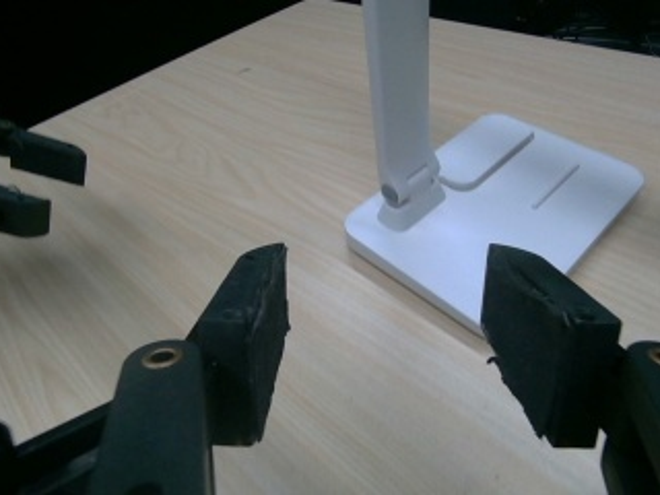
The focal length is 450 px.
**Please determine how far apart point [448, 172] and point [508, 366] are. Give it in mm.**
226 millimetres

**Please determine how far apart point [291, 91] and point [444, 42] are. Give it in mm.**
184 millimetres

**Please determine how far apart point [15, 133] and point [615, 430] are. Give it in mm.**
312 millimetres

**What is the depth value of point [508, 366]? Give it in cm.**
8.5 centimetres

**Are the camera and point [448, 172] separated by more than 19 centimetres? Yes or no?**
Yes

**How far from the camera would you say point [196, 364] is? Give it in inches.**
2.6 inches

